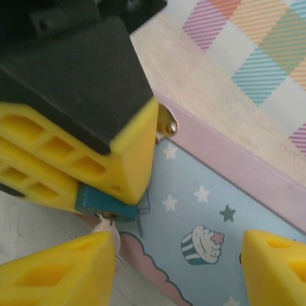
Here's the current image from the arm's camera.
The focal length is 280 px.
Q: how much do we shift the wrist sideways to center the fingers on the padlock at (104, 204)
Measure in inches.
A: left by 1.0 inches
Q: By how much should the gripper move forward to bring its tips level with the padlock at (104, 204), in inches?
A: 0.5 inches
